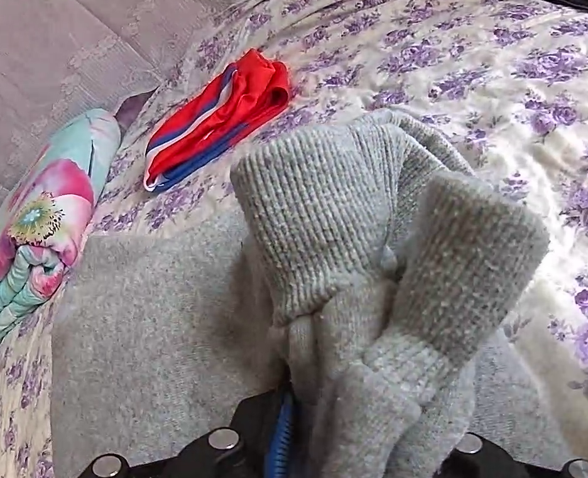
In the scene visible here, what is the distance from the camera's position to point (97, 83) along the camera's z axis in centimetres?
71.9

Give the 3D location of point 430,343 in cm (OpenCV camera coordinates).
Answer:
(2.8, 2.2, 7.6)

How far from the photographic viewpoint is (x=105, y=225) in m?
0.524

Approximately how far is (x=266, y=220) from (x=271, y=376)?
0.158ft

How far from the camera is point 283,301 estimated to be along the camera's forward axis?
10.1 centimetres

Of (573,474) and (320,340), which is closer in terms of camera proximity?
(573,474)

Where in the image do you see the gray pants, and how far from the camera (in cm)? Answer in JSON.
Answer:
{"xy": [370, 264], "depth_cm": 9.8}

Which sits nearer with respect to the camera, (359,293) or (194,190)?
(359,293)

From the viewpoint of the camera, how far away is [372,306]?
90mm

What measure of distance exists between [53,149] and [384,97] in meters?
0.608

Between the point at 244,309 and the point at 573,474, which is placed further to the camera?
the point at 244,309

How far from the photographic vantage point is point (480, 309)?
0.071 meters

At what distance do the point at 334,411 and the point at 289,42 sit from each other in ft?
2.009

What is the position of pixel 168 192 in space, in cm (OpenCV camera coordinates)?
(-15.9, -6.0, 46.6)

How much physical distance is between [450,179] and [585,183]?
0.165m

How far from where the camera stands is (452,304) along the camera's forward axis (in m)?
0.073

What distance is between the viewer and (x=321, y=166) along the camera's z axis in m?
0.099

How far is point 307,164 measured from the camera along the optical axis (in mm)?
99
